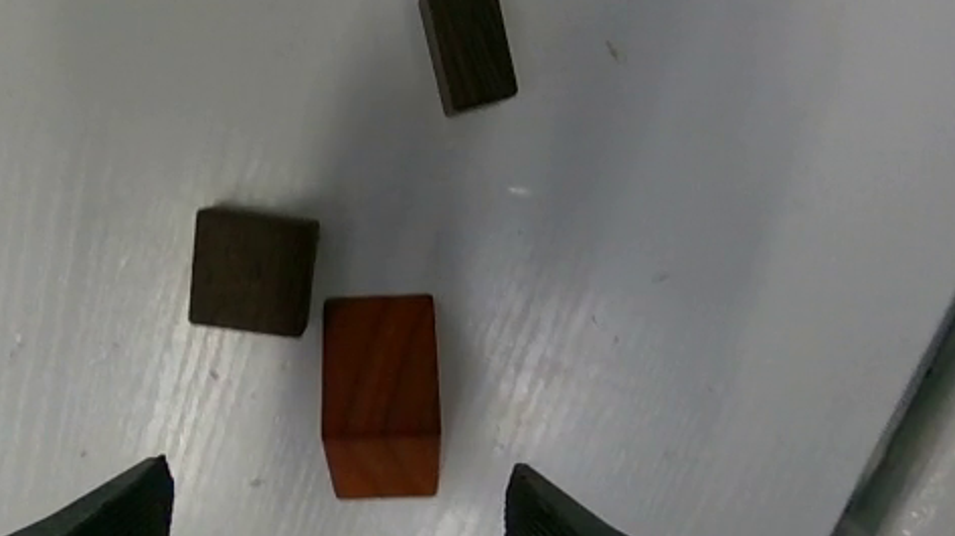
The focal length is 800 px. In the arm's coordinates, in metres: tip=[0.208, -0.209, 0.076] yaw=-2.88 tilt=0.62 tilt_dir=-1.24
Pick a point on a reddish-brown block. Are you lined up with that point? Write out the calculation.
Reddish-brown block: pixel (379, 340)
Spot straight below the gripper: (354, 397)
Gap right in the image ~ 0.005 m
Gap up in the image ~ 0.012 m
Image right, in the arm's axes = (cos(yaw), sin(yaw)) = (cos(-2.88), sin(-2.88)) = (-0.966, -0.259)
Image up, in the arm's axes = (-sin(yaw), cos(yaw)) = (0.259, -0.966)
Move = gap right * image right + gap up * image up = 0.005 * (-0.966, -0.259) + 0.012 * (0.259, -0.966) = (-0.002, -0.013) m
New position = tip + move = (0.208, -0.209) + (-0.002, -0.013) = (0.206, -0.222) m
Length of the move = sqrt((-0.002)**2 + (-0.013)**2) = 0.013 m
Lined up (within 0.02 m)? 0.013 < 0.02, so yes
